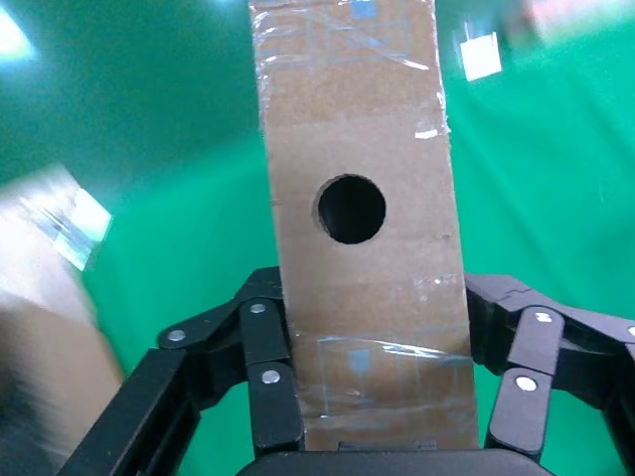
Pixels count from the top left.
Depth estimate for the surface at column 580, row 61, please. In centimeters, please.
74.9 cm
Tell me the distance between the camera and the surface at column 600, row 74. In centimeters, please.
75.0 cm
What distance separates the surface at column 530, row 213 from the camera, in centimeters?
65.3 cm
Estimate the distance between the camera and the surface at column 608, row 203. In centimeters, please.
68.3 cm
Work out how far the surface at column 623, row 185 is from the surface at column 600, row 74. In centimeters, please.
20.8 cm
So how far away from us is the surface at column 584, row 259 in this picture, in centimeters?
65.0 cm
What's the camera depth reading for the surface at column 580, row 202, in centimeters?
67.4 cm
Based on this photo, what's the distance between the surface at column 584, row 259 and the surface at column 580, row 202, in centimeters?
9.1 cm
